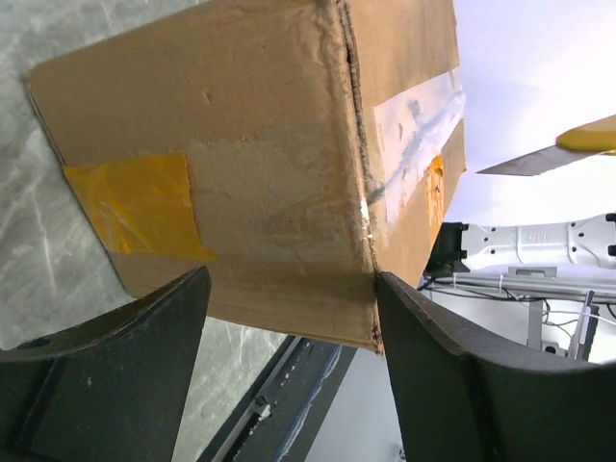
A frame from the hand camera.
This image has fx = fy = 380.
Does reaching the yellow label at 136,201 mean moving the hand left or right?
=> left
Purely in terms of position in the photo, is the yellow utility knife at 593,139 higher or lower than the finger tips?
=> higher
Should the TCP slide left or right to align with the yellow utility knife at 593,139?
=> right
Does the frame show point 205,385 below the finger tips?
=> yes
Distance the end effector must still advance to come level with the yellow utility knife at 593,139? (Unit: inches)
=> 0.9
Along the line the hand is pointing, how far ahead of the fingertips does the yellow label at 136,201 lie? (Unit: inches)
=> 2.1
